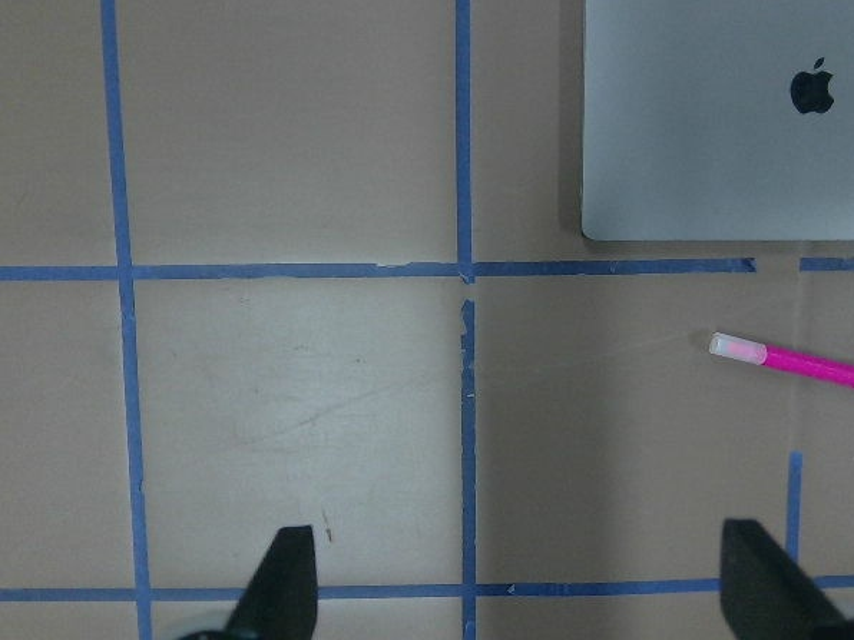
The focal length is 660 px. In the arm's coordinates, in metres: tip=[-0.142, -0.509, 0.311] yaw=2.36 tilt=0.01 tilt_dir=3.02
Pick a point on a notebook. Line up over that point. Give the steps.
Notebook: pixel (745, 96)
Spot straight below the gripper: (475, 336)
Offset right in the image: about 0.186 m
Offset up in the image: about 0.165 m
Image right, in the arm's axes = (cos(yaw), sin(yaw)) = (cos(2.36), sin(2.36)) = (-0.710, 0.704)
Image up, in the arm's axes = (-sin(yaw), cos(yaw)) = (-0.704, -0.710)
Move = offset right * image right + offset up * image up = 0.186 * (-0.710, 0.704) + 0.165 * (-0.704, -0.710) = (-0.248, 0.014) m
Target = tip + move = (-0.142, -0.509) + (-0.248, 0.014) = (-0.390, -0.495) m
Length of the move = sqrt((-0.248)^2 + 0.014^2) = 0.248 m
Lined up already (within 0.02 m)? 0.248 >= 0.02, so no
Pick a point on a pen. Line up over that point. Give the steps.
Pen: pixel (801, 362)
Spot straight below the gripper: (475, 336)
Offset right in the image: about 0.231 m
Offset up in the image: about -0.020 m
Image right, in the arm's axes = (cos(yaw), sin(yaw)) = (cos(2.36), sin(2.36)) = (-0.710, 0.704)
Image up, in the arm's axes = (-sin(yaw), cos(yaw)) = (-0.704, -0.710)
Move = offset right * image right + offset up * image up = 0.231 * (-0.710, 0.704) + (-0.020) * (-0.704, -0.710) = (-0.150, 0.177) m
Target = tip + move = (-0.142, -0.509) + (-0.150, 0.177) = (-0.292, -0.332) m
Length of the move = sqrt((-0.150)^2 + 0.177^2) = 0.232 m
Lined up already (within 0.02 m)? 0.232 >= 0.02, so no
